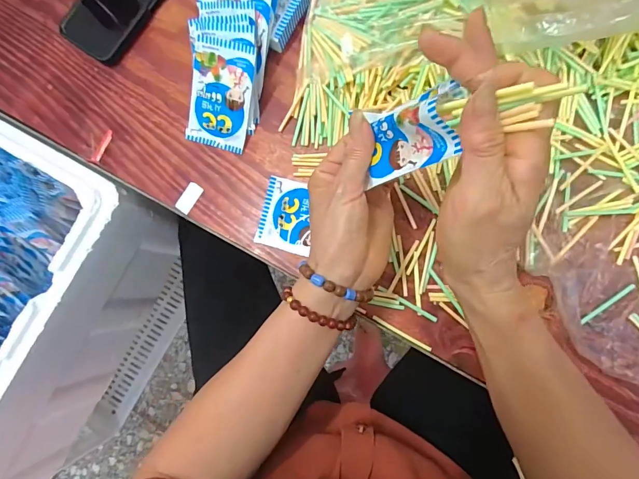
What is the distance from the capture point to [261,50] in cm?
39.1

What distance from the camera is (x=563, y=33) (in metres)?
0.321

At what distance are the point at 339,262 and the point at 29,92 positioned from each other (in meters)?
0.428

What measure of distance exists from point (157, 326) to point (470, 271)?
3.181 ft

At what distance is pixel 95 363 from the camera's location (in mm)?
520

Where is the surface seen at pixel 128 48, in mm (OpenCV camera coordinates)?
(-218, -217, 436)

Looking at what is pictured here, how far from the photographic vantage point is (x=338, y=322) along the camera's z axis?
28.8 cm

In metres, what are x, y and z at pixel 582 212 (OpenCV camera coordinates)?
(0.250, -0.025, 0.364)

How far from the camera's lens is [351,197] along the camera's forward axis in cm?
27.5

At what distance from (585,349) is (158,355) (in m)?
0.979

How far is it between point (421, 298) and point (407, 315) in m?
0.021

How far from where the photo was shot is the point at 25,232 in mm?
437

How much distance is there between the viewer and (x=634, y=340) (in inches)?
13.55

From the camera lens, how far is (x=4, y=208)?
1.474 feet

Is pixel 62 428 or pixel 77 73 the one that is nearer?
pixel 77 73

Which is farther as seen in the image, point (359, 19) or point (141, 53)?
point (141, 53)

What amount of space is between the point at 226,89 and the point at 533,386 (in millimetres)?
367

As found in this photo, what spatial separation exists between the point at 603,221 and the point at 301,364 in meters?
0.307

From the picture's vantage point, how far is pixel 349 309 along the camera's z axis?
29.1 centimetres

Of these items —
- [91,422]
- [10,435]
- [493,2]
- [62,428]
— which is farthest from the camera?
[91,422]

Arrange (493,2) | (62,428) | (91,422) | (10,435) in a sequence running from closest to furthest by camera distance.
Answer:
(493,2), (10,435), (62,428), (91,422)

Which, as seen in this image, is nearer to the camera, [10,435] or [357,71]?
[357,71]

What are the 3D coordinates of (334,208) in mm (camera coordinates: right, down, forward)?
(11, -22, 277)
